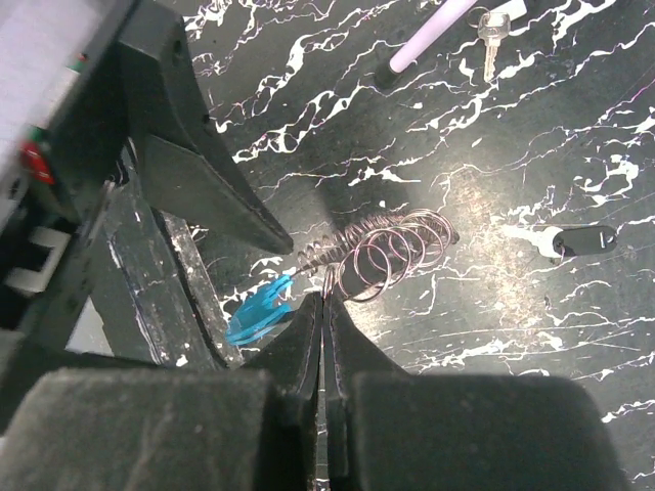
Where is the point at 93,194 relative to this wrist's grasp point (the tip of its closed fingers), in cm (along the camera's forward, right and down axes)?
(-1.6, -7.7, -3.8)

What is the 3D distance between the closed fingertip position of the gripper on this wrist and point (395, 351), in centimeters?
25.2

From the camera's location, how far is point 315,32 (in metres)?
0.364

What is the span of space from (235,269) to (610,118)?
1.168 feet

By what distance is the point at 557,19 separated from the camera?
317 millimetres

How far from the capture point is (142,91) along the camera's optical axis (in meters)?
0.125

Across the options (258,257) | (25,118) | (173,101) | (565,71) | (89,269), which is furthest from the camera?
(258,257)

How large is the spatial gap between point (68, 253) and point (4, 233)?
2.1 cm

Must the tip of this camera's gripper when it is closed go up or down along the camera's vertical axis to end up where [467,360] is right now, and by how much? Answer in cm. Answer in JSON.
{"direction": "down", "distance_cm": 8.2}

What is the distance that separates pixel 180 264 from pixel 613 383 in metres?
0.425

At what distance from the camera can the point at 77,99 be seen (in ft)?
0.333

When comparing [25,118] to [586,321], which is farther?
[586,321]

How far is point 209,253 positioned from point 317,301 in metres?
0.308

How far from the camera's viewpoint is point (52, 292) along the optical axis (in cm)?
13.1

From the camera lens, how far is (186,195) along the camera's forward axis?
0.179 meters

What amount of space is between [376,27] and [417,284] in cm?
23.2

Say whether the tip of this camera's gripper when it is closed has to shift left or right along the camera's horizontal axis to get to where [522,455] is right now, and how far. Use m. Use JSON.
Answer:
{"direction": "right", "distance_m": 0.016}

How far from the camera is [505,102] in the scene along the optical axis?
333 mm

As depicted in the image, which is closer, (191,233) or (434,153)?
(434,153)

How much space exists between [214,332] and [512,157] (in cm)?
34.5

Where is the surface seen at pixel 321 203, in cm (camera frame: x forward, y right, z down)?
(38.1, -0.6, -4.4)

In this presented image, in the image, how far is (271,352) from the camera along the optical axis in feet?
0.293

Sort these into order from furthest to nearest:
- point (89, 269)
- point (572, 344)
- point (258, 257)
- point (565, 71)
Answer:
point (258, 257) > point (572, 344) > point (565, 71) > point (89, 269)

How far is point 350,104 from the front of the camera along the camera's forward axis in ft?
1.194

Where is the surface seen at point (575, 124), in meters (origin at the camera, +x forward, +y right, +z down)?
(0.322, 0.201, -0.102)

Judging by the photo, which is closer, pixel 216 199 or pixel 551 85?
pixel 216 199

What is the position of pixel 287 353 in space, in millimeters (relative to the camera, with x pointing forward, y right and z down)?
(89, -9, 23)
